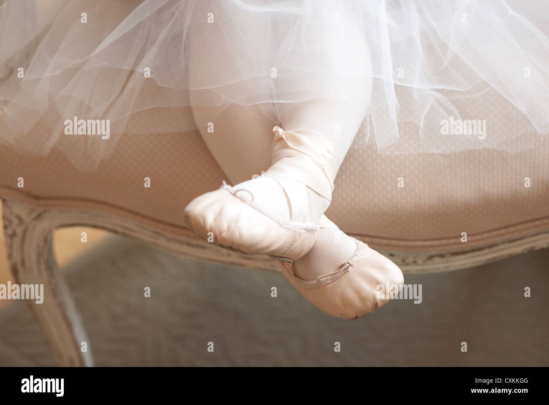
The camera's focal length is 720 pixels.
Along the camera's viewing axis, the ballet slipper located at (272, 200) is 0.708 metres out.
